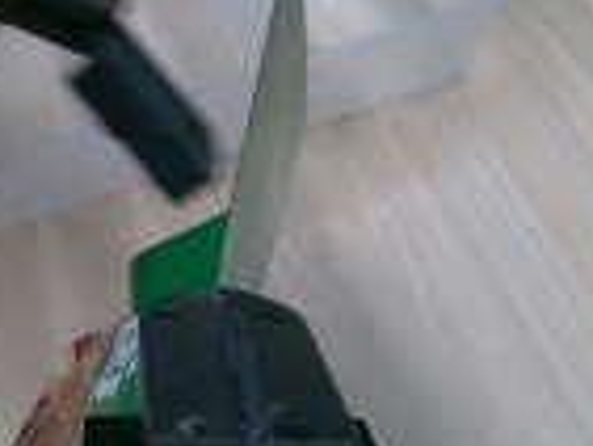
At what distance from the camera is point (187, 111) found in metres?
0.21

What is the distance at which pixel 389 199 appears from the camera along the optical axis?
355mm

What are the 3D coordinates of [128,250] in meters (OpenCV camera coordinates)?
(-0.063, 0.010, 0.338)

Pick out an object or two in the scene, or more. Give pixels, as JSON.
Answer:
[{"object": "packet", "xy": [262, 124]}]

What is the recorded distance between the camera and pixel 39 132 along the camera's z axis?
1.206 feet

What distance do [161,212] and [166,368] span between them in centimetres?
26.1

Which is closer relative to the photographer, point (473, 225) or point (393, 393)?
point (393, 393)

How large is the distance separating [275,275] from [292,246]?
1.4 centimetres

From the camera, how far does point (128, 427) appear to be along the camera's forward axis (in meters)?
0.09

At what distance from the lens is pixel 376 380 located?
315 millimetres

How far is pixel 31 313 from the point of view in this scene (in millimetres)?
322

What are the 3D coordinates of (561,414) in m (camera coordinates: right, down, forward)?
(0.083, 0.062, 0.312)

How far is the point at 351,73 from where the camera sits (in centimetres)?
34.1

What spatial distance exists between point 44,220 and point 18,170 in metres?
0.04

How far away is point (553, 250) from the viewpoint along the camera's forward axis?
0.35 meters

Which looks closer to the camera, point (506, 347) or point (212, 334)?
point (212, 334)

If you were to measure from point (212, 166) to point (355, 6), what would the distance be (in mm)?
214

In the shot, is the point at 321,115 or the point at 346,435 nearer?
the point at 346,435
